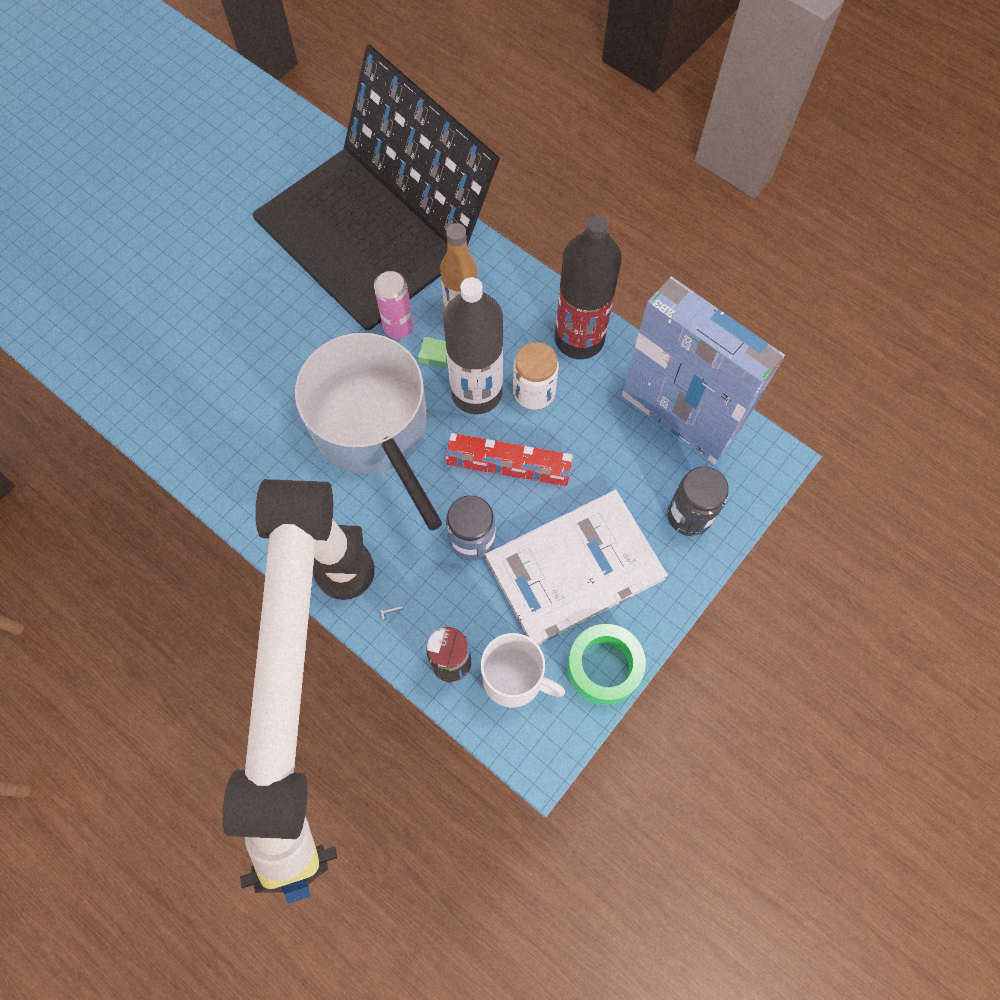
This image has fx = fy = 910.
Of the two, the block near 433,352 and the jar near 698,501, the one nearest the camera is the jar.
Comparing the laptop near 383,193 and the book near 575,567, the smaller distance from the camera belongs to the book.
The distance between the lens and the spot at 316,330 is one hundred fifty-nine centimetres.
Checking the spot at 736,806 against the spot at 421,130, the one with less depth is the spot at 421,130.
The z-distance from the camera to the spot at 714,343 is one hundred twenty-six centimetres.
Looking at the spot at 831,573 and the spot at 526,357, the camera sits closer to the spot at 526,357.
